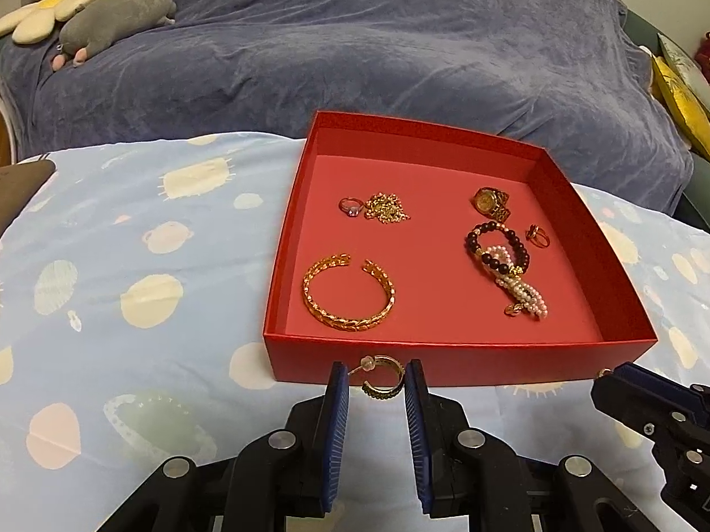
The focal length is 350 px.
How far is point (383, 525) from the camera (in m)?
0.142
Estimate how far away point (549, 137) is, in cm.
74.6
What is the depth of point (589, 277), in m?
0.257
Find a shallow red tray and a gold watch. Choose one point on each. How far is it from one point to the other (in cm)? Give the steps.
Shallow red tray: at (450, 359), depth ≈ 16.7 cm
Gold watch: at (490, 202), depth ≈ 29.9 cm
Gap across the image ≈ 13.0 cm
Depth gap = 29.9 - 16.7 = 13.2 cm
Total distance = √(gap across the image² + depth gap²) = √(13.0² + 13.2²) = 18.5 cm
